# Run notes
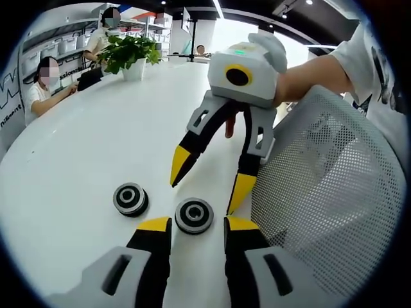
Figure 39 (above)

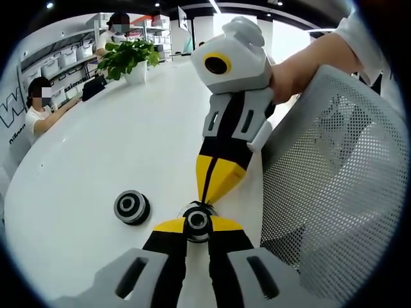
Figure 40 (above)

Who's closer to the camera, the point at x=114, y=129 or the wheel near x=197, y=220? the wheel near x=197, y=220
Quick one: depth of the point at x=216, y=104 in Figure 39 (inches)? 6 inches
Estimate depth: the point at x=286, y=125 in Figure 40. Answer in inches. 7 inches
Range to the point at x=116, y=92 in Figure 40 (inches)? 23 inches
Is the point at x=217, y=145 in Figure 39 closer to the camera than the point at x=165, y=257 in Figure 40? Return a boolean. false
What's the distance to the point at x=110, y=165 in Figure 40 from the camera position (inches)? 8 inches
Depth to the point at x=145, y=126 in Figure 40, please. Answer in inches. 11 inches
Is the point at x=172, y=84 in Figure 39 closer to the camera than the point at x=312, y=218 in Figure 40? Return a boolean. false
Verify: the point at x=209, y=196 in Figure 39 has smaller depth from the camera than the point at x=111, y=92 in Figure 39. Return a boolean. true
